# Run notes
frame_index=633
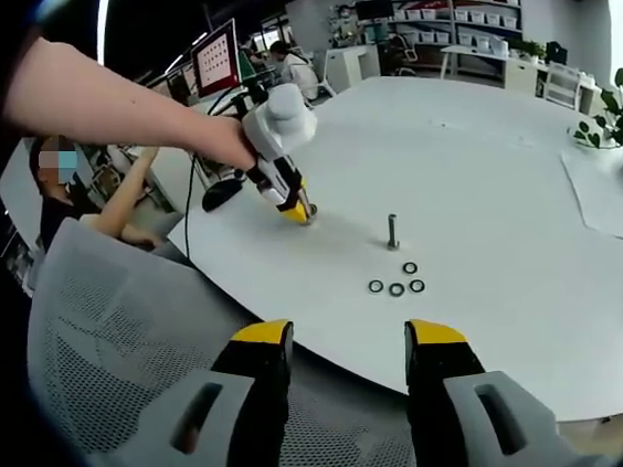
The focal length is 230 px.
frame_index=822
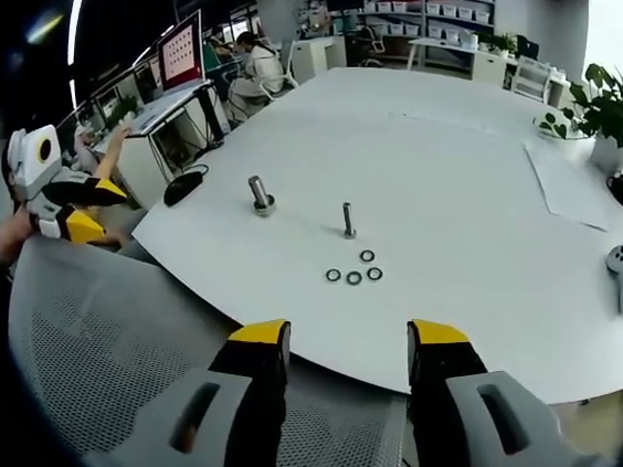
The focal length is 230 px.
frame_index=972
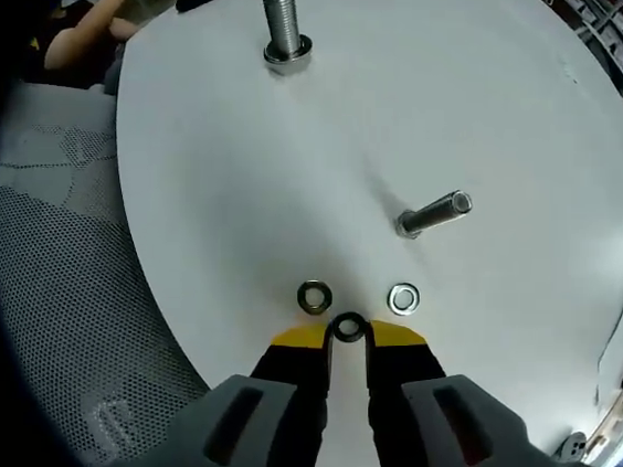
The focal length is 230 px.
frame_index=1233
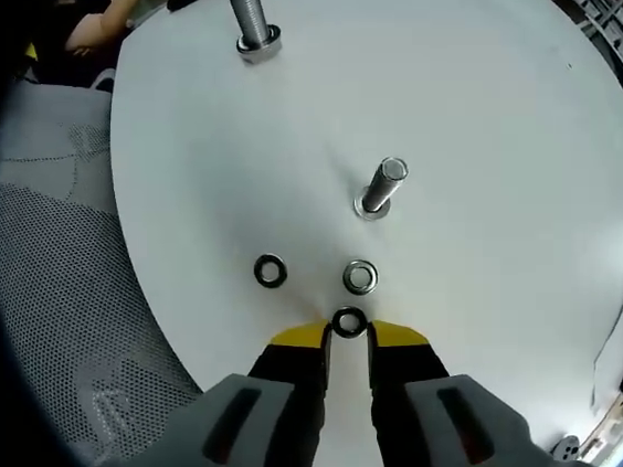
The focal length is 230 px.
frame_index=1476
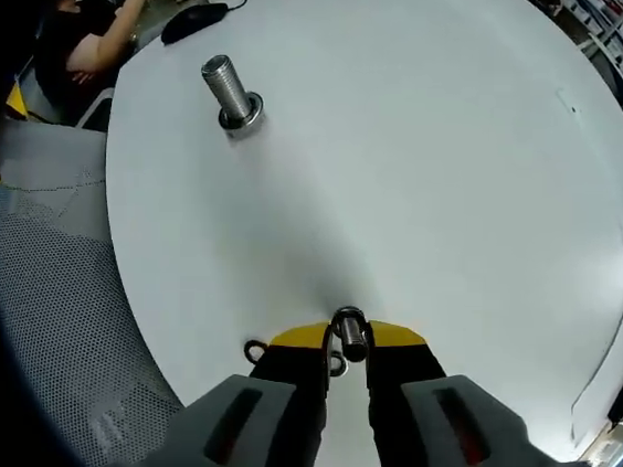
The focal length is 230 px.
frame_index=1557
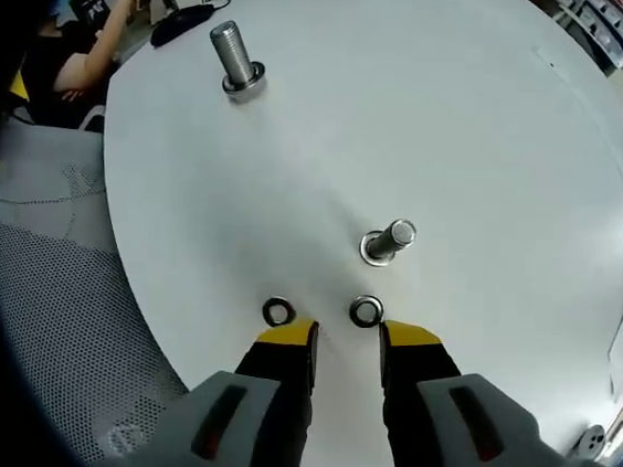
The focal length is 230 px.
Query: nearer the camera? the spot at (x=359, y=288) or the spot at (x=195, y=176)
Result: The spot at (x=359, y=288).
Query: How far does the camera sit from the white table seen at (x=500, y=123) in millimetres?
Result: Approximately 140 mm.
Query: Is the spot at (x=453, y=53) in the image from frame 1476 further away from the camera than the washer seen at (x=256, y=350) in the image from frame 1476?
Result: Yep.
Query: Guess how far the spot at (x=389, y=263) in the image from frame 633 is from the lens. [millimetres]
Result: Approximately 293 mm.
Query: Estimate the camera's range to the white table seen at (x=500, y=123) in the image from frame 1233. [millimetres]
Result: Approximately 128 mm.
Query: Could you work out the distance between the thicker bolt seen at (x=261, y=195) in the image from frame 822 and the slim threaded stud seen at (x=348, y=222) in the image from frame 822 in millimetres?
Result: Approximately 145 mm.
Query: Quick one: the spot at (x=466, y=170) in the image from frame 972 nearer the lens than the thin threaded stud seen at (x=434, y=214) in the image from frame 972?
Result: Nope.
